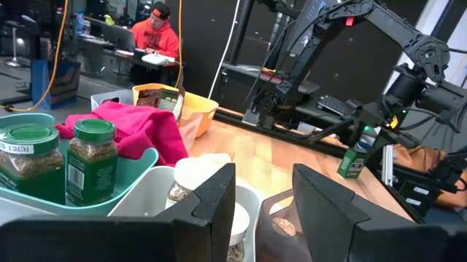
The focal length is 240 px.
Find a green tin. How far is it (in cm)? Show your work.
Pixel: (355, 161)
Edges: (345, 177), (359, 148)
Span in pixels = sqrt((359 - 345)^2 + (177 - 148)^2) = 32 px
True span ≈ 9.1 cm
Distance = focal length * true span / span in pixels = 240 * 9.1 / 32 = 68.2 cm
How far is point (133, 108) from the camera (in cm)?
40.9
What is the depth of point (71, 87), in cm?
291.6
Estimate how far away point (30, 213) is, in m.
0.204
